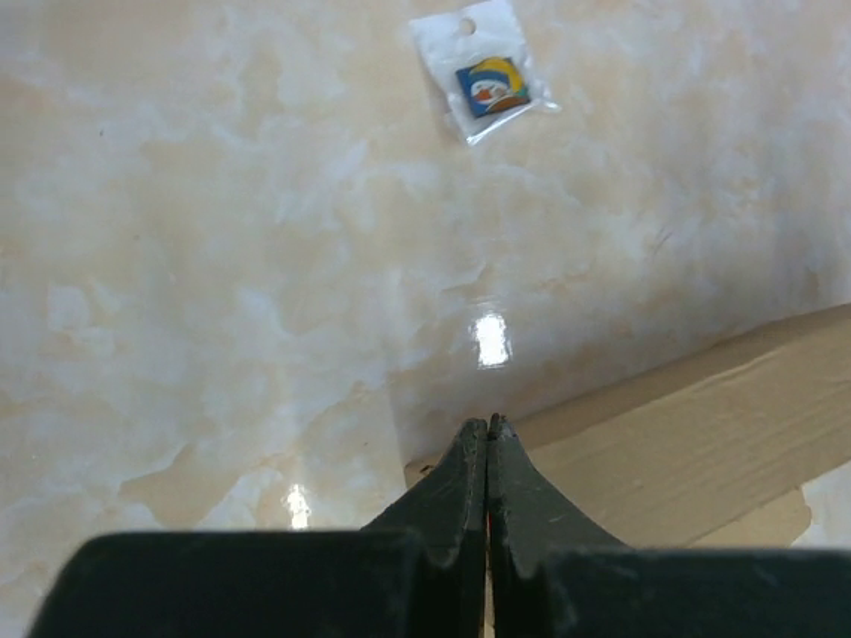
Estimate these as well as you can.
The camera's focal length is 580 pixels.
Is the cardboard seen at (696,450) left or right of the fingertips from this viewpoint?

right

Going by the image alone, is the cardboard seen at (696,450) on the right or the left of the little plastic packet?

right

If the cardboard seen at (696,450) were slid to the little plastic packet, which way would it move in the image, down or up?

up

